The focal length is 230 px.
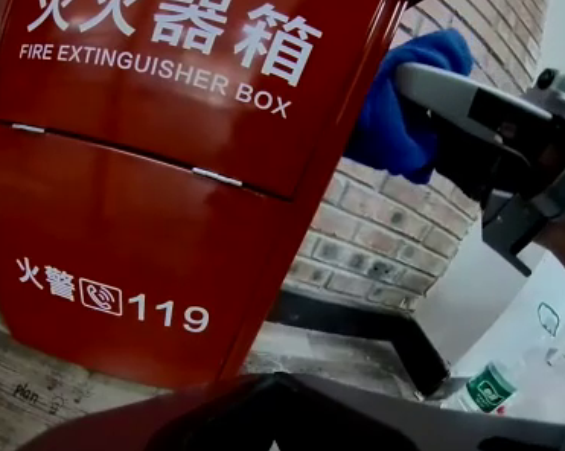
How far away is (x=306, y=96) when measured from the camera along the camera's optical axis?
0.507 ft

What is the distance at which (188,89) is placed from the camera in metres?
0.142

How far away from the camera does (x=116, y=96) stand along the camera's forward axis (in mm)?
135

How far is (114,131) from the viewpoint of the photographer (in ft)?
0.472

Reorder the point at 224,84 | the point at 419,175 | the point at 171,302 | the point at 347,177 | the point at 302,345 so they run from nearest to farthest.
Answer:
the point at 224,84 < the point at 419,175 < the point at 171,302 < the point at 347,177 < the point at 302,345

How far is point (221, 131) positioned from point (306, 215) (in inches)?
3.60

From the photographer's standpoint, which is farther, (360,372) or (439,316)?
(439,316)

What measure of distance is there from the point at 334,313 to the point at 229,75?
50.6 cm

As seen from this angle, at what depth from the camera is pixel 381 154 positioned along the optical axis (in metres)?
0.172

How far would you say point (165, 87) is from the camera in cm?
13.9

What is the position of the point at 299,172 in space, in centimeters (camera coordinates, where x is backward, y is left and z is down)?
(-17.7, -1.3, -4.0)

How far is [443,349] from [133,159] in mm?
672

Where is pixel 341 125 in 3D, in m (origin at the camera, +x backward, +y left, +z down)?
(-0.166, -0.044, -0.075)

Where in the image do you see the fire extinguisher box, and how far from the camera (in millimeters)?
(171,136), 153 millimeters

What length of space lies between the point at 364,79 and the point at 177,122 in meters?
0.135

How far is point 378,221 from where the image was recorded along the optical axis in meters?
0.461

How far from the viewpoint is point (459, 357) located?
0.399m

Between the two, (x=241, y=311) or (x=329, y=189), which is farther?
(x=329, y=189)
